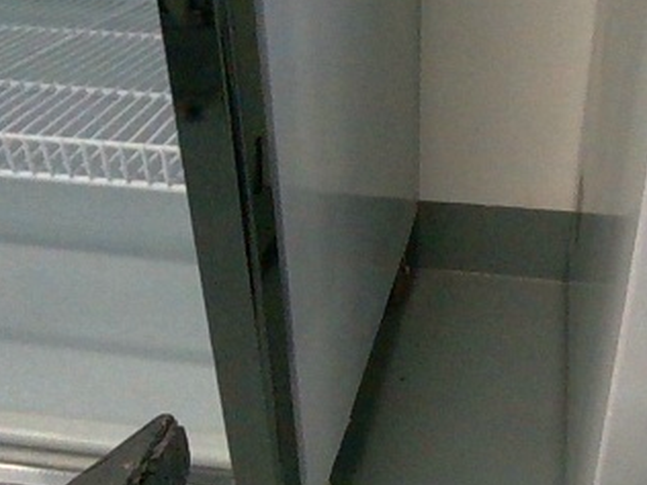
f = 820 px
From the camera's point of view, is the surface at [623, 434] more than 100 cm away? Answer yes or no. no
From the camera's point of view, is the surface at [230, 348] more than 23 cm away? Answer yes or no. yes
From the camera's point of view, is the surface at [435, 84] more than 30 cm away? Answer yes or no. yes
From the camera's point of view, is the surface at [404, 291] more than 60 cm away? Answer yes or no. yes
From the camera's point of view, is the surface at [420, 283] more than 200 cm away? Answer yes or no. no
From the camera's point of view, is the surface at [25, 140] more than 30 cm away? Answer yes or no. yes
